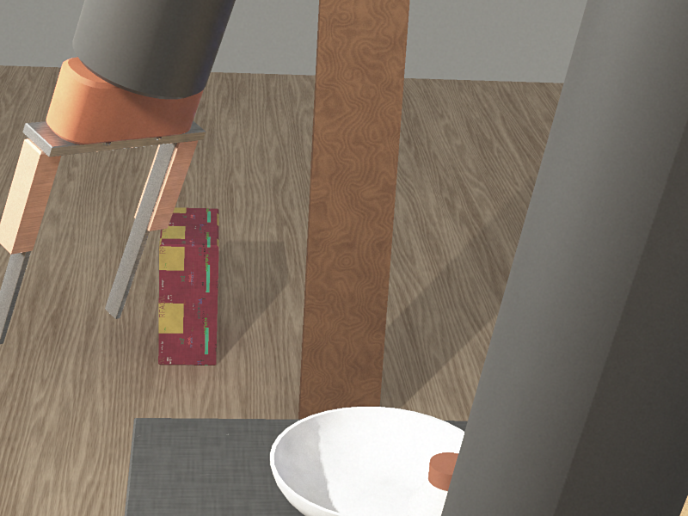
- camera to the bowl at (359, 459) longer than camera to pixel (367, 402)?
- No.
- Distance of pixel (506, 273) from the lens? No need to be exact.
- 13ft.
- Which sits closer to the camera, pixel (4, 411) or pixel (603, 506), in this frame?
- Pixel (603, 506).
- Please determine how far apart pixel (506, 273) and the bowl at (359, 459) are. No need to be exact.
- 9ft.
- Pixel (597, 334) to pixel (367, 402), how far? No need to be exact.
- 9ft.
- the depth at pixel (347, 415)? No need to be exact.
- 4ft.
